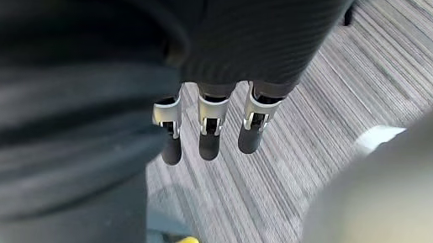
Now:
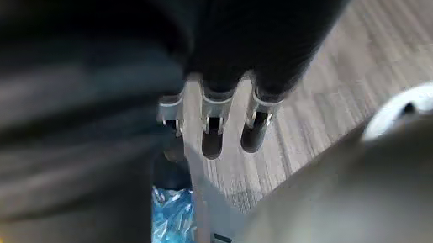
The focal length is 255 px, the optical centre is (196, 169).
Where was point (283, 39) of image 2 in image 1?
on the gripper
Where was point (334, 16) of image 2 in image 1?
on the gripper
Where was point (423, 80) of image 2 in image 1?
hidden
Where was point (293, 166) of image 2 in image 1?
[190, 162]
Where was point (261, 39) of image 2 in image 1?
on the gripper
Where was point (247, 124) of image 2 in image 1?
on the gripper
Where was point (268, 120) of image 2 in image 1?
on the gripper
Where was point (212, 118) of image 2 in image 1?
on the gripper
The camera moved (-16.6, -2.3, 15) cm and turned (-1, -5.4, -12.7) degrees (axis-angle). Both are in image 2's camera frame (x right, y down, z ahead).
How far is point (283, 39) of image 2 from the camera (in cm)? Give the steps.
In image 1: it moves with the camera, so can't triangulate
Estimated depth ≈ 6.5 cm
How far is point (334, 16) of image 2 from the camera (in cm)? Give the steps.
In image 1: it moves with the camera, so can't triangulate
Estimated depth ≈ 6.1 cm
